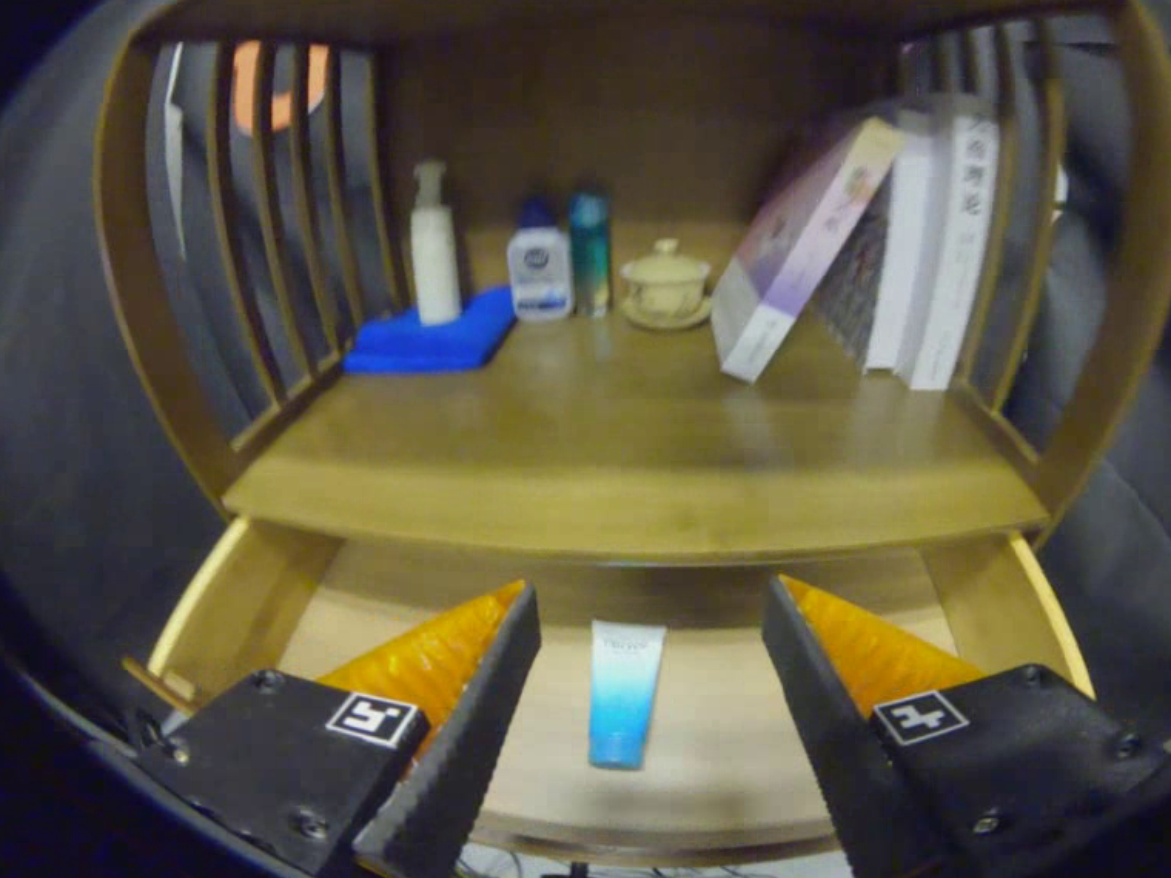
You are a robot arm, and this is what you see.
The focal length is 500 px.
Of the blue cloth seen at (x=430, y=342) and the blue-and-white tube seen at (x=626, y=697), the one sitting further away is the blue cloth.
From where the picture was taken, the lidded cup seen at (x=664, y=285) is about 17.1 inches away.
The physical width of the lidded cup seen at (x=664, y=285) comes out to 3.1 inches.
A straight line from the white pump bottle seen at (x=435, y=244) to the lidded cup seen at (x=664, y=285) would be 9.5 inches long.
